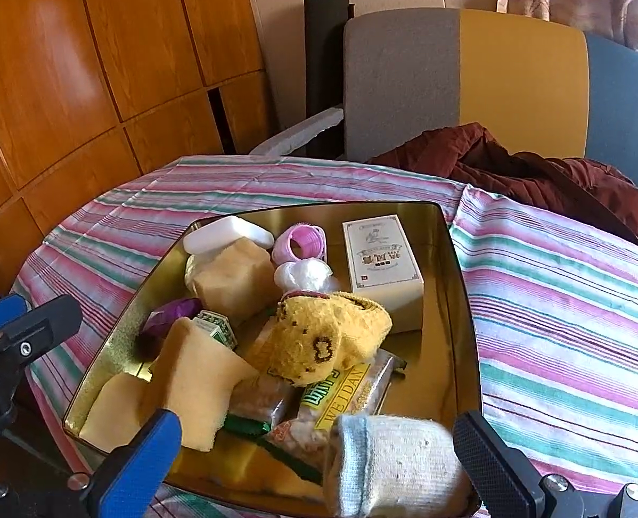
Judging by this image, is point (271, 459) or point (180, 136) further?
point (180, 136)

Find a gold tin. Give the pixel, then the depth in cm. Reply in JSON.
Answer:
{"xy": [465, 325], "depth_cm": 19.5}

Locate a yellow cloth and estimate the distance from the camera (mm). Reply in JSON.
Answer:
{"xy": [329, 336], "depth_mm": 172}

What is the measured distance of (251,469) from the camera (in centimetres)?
17.9

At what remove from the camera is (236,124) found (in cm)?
124.7

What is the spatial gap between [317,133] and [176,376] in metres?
0.871

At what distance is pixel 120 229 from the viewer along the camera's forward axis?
547 mm

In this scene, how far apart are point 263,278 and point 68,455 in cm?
25.6

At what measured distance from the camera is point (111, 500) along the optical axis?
1.94 inches

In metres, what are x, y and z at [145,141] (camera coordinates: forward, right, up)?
(0.930, -0.561, 0.412)

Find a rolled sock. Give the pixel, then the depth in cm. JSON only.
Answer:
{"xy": [392, 466], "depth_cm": 11.9}

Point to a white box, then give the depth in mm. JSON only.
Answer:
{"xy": [382, 262], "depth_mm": 244}

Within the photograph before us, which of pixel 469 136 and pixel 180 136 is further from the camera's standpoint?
pixel 180 136

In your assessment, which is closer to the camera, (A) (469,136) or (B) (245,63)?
(A) (469,136)

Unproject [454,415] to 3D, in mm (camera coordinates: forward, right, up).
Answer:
(188, 92, -101)

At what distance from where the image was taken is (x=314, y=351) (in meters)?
0.173

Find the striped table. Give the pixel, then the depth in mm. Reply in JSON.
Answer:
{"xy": [584, 357], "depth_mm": 201}

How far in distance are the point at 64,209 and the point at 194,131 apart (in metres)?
0.559

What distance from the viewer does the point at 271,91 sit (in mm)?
1397

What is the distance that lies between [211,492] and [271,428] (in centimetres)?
6.6

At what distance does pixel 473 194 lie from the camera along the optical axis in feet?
1.384

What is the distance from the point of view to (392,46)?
840mm
